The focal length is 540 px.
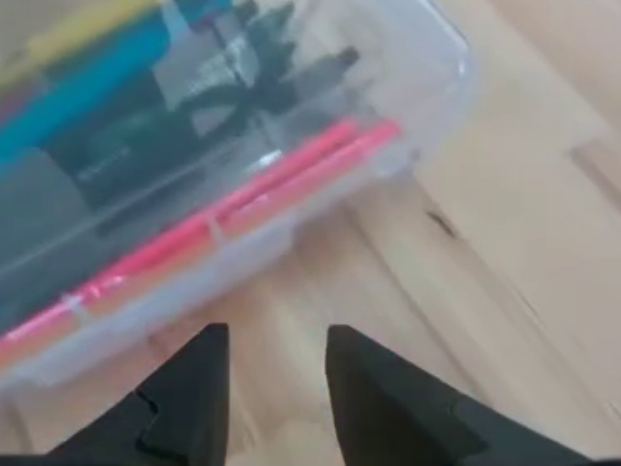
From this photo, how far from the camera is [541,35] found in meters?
0.223

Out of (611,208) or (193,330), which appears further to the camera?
(611,208)

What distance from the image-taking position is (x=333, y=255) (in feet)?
0.593

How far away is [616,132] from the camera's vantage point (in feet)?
0.684

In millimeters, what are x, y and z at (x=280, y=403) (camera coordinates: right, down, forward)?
(-9, 51, 161)

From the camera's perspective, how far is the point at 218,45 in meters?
0.208

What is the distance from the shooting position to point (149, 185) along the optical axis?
0.180 metres

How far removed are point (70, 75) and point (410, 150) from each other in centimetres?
12.6

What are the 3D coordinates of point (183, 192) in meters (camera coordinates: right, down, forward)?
(-0.043, -0.014, 0.182)

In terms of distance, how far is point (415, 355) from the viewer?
17.0 cm

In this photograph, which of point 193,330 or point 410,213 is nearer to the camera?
point 193,330

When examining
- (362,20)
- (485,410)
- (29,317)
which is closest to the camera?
(485,410)

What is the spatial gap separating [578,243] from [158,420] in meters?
0.165

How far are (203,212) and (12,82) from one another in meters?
0.090

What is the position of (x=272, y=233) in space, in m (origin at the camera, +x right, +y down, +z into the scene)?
(-0.013, 0.000, 0.180)

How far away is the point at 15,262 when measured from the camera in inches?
6.46

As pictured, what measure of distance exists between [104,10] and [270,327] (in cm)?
14.5

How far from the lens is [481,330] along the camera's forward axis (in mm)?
175

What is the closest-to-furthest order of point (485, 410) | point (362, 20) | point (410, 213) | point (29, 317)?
1. point (485, 410)
2. point (29, 317)
3. point (410, 213)
4. point (362, 20)

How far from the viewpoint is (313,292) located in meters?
0.175

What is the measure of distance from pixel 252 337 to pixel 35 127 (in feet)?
0.345

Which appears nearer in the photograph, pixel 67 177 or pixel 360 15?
pixel 67 177

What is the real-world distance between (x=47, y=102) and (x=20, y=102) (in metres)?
0.011
